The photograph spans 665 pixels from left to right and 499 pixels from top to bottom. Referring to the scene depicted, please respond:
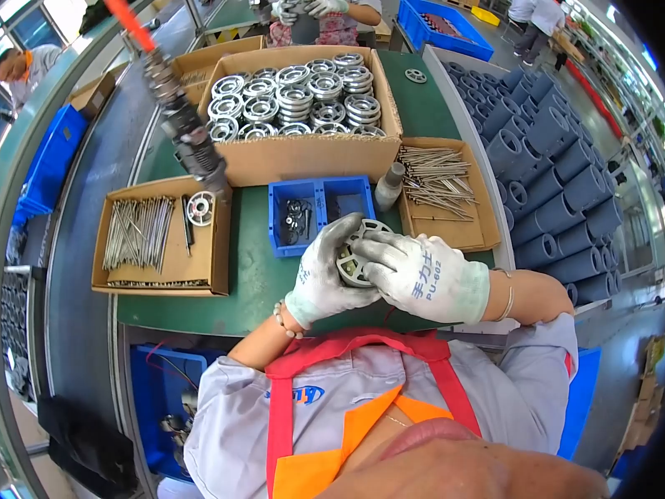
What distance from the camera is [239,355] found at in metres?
0.35

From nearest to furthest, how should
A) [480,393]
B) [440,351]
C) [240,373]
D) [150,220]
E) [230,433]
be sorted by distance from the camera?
[230,433]
[480,393]
[440,351]
[240,373]
[150,220]

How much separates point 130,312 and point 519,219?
1179 millimetres

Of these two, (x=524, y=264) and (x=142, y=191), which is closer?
(x=142, y=191)

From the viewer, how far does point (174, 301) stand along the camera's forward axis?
1.650 feet

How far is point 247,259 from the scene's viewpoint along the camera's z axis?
55.5cm

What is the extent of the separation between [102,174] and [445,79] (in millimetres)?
1275

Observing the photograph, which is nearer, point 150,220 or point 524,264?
point 150,220

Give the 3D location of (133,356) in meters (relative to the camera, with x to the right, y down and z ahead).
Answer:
(-0.562, 0.314, 0.518)

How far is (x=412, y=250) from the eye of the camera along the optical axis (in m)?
0.24

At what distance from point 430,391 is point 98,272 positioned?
71.3 centimetres

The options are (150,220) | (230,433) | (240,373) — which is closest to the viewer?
(230,433)

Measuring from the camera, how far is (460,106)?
63.0 centimetres

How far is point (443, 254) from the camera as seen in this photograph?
0.23 meters

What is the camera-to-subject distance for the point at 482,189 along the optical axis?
57.3 cm

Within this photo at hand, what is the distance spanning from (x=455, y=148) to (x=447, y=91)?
0.26 metres

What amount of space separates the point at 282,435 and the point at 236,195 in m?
0.54

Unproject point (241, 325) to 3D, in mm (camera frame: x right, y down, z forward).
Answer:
(-200, 171, 527)

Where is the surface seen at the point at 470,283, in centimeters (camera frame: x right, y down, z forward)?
(13.5, 3.2, 22.0)

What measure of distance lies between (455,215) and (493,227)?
0.11m

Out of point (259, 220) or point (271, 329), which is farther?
point (259, 220)

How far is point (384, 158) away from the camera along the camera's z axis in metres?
0.50

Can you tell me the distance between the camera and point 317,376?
0.871ft
